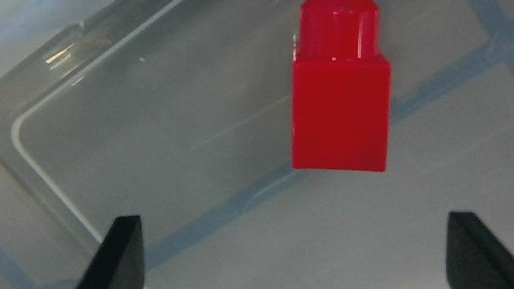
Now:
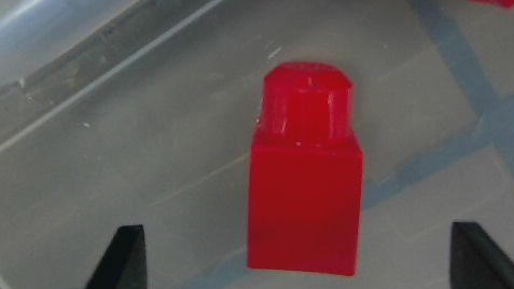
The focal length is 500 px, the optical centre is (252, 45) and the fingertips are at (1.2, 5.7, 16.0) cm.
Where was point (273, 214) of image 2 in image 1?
[314, 119]
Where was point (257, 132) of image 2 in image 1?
[297, 52]
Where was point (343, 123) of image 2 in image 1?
[371, 43]
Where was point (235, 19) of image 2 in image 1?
out of view
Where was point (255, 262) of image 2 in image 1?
[300, 162]
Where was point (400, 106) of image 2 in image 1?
[420, 30]
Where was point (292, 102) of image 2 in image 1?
[327, 25]
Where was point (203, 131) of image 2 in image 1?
[244, 61]
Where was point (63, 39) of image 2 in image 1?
out of view
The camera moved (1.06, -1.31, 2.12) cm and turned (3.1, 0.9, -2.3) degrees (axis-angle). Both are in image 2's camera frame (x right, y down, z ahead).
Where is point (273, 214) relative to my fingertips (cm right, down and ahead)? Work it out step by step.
Same point in image 1: (314, 119)
Lens distortion: small
With the camera's turn undone = (314, 119) rotated by (-3.1, -0.9, 2.3) degrees = (303, 149)
Disparity in y = 149 - 214 = -65 px
Pixels from centre = 149 - 45 = 104 px
Depth = (focal length · move down - pixels from centre · move ahead) / disparity = (500 · (-1.31) - 104 · 2.12) / (-65) = (-655 - 220.48) / (-65) = -875.48 / (-65) = 13.5 cm
Right of the camera = (x - centre x) · depth / focal length = (273 - 252) · 13.5 / 500 = 0.6 cm
Down from the camera = (y - centre y) · depth / focal length = (214 - 45) · 13.5 / 500 = 4.6 cm
From the fingertips = (right, down, depth) - fingertips = (0.6, 4.6, 13.5) - (1.2, 5.7, 16.0) = (-0.6, -1.1, -2.5) cm
Is that point where the fingertips would close? maybe
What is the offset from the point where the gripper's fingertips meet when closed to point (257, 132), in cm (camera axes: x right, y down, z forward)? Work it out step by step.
Same point in image 1: (297, 52)
Lens distortion: small
With the camera's turn undone = (297, 52) rotated by (-3.1, -0.9, 2.3) degrees = (288, 81)
Disparity in y = 81 - 132 = -51 px
Pixels from centre = 81 - 45 = 36 px
Depth = (focal length · move down - pixels from centre · move ahead) / disparity = (500 · (-1.31) - 36 · 2.12) / (-51) = (-655 - 76.32) / (-51) = -731.32 / (-51) = 14.3 cm
Right of the camera = (x - centre x) · depth / focal length = (257 - 252) · 14.3 / 500 = 0.1 cm
Down from the camera = (y - centre y) · depth / focal length = (132 - 45) · 14.3 / 500 = 2.5 cm
From the fingertips = (right, down, depth) - fingertips = (0.1, 2.5, 14.3) - (1.2, 5.7, 16.0) = (-1.1, -3.2, -1.7) cm
Is that point where the fingertips would close? no
